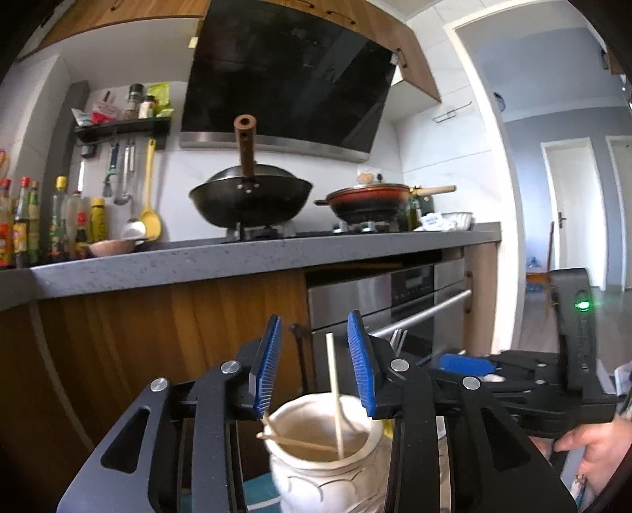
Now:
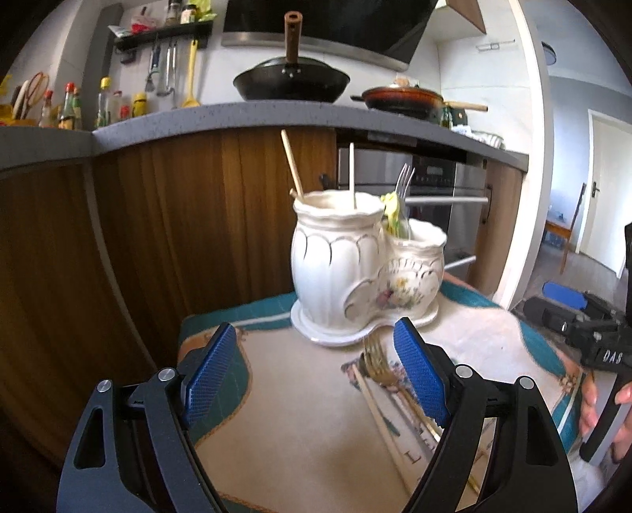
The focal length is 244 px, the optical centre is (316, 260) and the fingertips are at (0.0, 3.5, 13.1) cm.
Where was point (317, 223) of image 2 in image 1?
[300, 471]
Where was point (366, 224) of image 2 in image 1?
[361, 462]
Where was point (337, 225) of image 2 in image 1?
[326, 473]
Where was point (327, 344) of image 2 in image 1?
out of view
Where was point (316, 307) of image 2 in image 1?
out of view
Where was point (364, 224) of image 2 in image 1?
[359, 464]
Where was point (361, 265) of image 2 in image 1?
[358, 494]
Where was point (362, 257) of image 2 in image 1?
[358, 489]
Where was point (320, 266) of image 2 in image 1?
[309, 500]
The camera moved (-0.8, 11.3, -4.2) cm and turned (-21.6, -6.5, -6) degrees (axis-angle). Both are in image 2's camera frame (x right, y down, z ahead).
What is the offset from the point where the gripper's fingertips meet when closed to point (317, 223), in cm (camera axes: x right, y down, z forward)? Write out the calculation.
In image 1: (300, 471)
Lens distortion: too large to triangulate
Estimated depth ≈ 19.7 cm
Right of the camera = (x − centre x) × depth / focal length = (317 − 316) × 19.7 / 244 = 0.1 cm
Down from the camera = (y − centre y) × depth / focal length = (223 − 260) × 19.7 / 244 = -3.0 cm
Offset = (right, down, depth) − fingertips = (0.1, -3.0, 19.7) − (0.0, 3.5, 13.1) = (0.1, -6.5, 6.6) cm
Between the fingers? no
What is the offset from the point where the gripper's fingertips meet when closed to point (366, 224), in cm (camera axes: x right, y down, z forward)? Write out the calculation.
In image 1: (361, 462)
Lens distortion: too large to triangulate
Estimated depth ≈ 19.6 cm
Right of the camera ≈ 4.2 cm
Down from the camera ≈ -3.0 cm
Offset = (right, down, depth) − fingertips = (4.2, -3.0, 19.6) − (0.0, 3.5, 13.1) = (4.2, -6.5, 6.5) cm
Between the fingers? no
